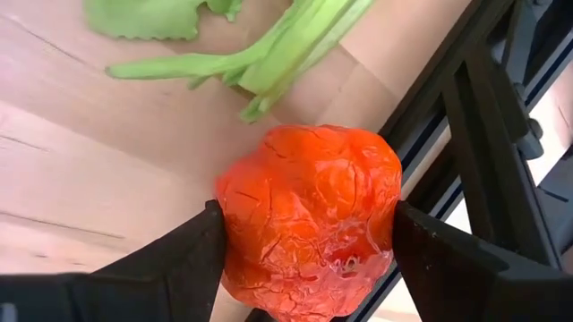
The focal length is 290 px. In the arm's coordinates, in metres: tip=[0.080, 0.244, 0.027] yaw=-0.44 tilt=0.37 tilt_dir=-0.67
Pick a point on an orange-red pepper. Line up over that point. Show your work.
Orange-red pepper: at (309, 192)
Spot straight below the gripper: (313, 211)
Offset right in the picture ≈ -0.009 m
Offset up in the picture ≈ 0.018 m
Picture right, in the arm's axes = (cos(yaw), sin(yaw)) = (cos(-0.44), sin(-0.44)) = (0.905, -0.426)
Picture up, in the arm's axes = (-sin(yaw), cos(yaw)) = (0.426, 0.905)
Move = offset right · picture right + offset up · picture up = -0.009 · (0.905, -0.426) + 0.018 · (0.426, 0.905) = (0.000, 0.020) m
New position = tip + move = (0.080, 0.244) + (0.000, 0.020) = (0.080, 0.264) m
Length of the move = √(0.000² + 0.020²) = 0.02000 m
Lined up already (within 0.02 m)? 0.02000 ≥ 0.02, so no
